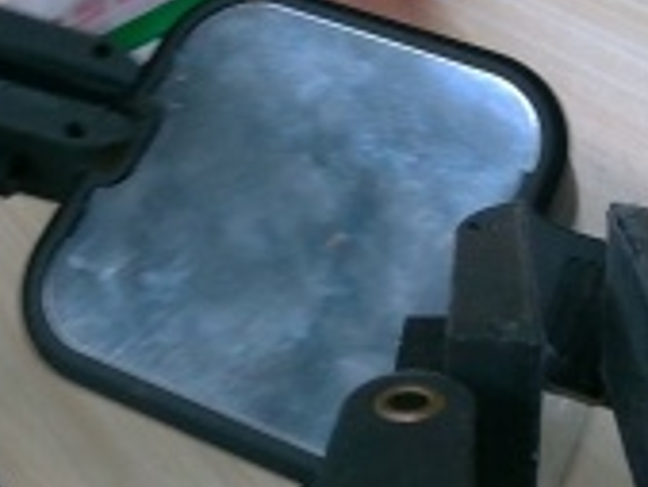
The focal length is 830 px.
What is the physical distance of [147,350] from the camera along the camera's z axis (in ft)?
0.46

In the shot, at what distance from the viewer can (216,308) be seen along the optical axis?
14.2cm

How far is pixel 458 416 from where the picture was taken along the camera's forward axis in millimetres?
70

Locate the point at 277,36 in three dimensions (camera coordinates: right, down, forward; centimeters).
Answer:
(-0.8, -3.9, 15.9)

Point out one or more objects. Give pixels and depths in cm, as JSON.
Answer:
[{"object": "lid", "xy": [297, 220], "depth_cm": 14.5}]

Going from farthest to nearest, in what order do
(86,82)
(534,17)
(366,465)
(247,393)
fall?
(534,17), (86,82), (247,393), (366,465)

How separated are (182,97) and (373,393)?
97mm

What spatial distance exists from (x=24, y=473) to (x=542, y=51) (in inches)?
7.47

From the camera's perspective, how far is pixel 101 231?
5.93 inches

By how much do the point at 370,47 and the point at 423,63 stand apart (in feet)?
0.04

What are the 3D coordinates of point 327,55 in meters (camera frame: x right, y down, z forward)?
(0.001, -0.034, 0.155)

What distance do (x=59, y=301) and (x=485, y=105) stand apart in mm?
77

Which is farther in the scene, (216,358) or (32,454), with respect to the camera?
(32,454)

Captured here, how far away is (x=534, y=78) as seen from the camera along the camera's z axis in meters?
0.14

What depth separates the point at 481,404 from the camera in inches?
3.00

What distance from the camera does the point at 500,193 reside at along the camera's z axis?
0.445 ft

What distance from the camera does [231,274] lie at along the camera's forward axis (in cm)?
14.4

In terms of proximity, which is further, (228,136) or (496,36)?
(496,36)
